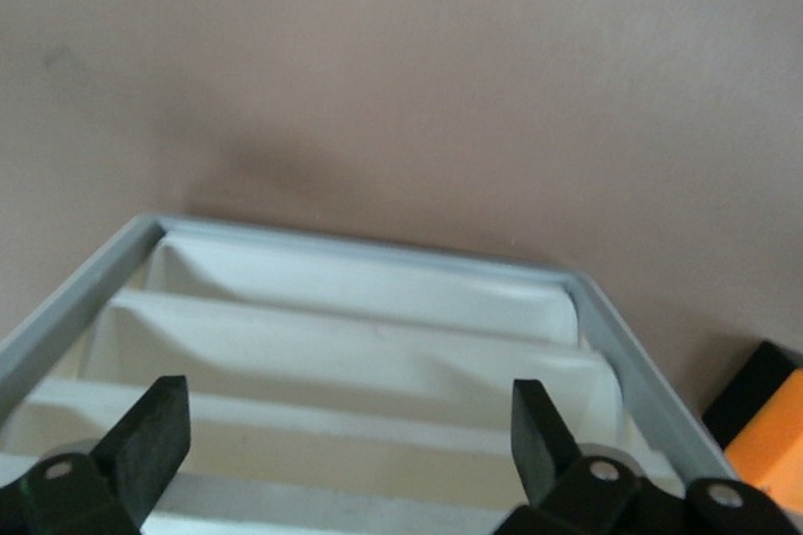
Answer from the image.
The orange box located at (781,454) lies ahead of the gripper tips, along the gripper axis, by 15 centimetres.
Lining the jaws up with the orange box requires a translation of 25 centimetres to the right and 10 centimetres down.
